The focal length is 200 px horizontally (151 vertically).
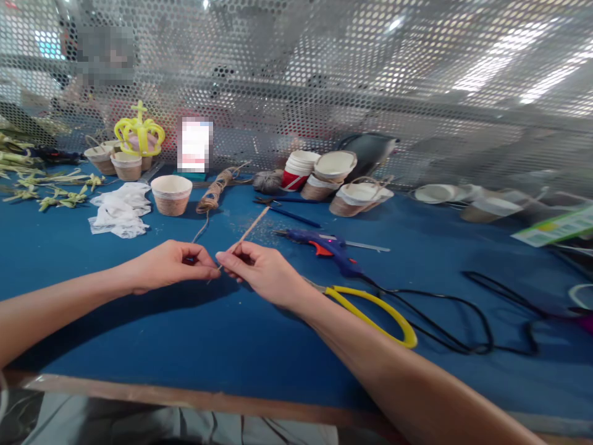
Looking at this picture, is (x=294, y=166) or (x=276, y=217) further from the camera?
(x=294, y=166)

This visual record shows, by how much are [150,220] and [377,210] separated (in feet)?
1.769

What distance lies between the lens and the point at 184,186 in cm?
30.0

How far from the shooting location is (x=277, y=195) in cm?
52.3

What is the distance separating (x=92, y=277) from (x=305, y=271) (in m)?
0.294

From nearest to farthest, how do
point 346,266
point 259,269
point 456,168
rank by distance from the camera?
point 259,269
point 346,266
point 456,168

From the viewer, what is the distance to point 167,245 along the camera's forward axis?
7.31 inches

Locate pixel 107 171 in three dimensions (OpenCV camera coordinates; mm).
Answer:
(-432, -170, 340)

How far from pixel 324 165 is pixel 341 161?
0.122ft

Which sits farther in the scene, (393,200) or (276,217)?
(393,200)

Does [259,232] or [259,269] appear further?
[259,232]

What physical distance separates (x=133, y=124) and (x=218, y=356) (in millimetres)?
557

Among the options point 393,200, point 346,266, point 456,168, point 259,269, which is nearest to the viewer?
point 259,269

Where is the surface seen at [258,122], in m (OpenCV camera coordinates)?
(-0.083, -0.315, 0.473)

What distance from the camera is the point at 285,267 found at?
0.740 ft

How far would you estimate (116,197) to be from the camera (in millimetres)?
260

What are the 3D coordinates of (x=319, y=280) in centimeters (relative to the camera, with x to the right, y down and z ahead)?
(2.8, 11.3, 33.9)

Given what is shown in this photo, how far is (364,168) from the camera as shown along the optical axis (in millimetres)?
576

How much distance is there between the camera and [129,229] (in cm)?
25.2

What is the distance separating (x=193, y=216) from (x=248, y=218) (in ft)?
0.374

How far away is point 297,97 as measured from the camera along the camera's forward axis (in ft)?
1.490

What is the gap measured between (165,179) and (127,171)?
0.546 feet

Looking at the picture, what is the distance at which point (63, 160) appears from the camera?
31.1 cm
